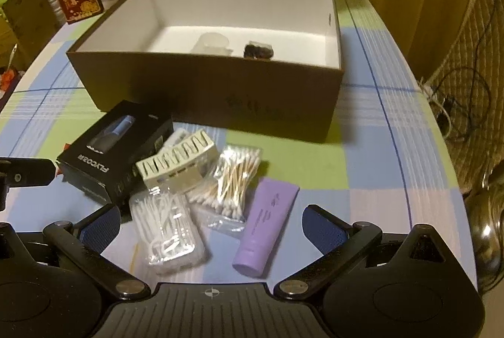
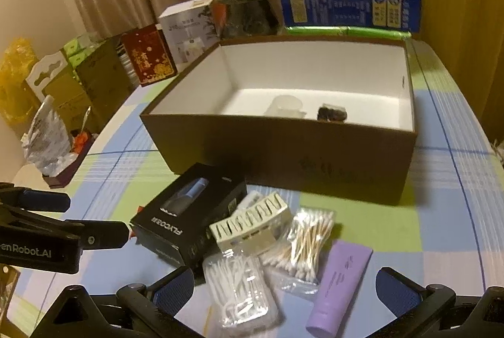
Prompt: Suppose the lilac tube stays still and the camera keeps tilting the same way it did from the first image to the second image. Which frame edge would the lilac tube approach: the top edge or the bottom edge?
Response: the bottom edge

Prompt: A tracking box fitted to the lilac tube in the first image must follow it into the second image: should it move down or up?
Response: down

